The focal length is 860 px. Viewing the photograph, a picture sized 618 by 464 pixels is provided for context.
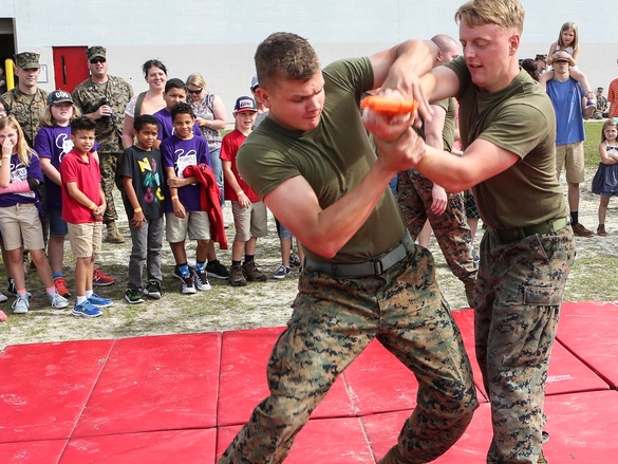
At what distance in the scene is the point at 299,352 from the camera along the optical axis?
3005 millimetres

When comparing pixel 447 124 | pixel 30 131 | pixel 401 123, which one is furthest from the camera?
pixel 30 131

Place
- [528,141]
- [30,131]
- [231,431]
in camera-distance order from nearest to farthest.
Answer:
[528,141] → [231,431] → [30,131]

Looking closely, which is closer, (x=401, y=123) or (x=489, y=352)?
(x=401, y=123)

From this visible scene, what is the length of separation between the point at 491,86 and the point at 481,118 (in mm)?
124

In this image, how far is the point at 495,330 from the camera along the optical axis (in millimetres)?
3212

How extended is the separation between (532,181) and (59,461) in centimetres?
260

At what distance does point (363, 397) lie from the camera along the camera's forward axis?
4701mm

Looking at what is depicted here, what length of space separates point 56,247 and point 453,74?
4.80 metres

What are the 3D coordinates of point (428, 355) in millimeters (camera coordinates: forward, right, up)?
(3131, 438, -453)

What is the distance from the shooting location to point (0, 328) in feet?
21.2

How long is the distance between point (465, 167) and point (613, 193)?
6.99 m

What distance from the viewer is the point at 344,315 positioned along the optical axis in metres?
3.07

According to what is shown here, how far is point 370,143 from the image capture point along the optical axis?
124 inches

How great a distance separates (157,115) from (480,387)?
4132 millimetres

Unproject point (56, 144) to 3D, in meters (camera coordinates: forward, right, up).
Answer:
(7.15, -2.06, 0.72)

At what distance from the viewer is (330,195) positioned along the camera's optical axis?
3.02 m

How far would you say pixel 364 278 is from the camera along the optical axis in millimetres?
3083

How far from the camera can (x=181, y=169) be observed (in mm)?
7272

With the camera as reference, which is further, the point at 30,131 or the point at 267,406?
the point at 30,131

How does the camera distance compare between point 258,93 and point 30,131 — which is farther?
point 30,131

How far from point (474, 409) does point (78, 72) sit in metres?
21.9

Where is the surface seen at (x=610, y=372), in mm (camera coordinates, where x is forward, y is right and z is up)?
(4817, 1711, -798)
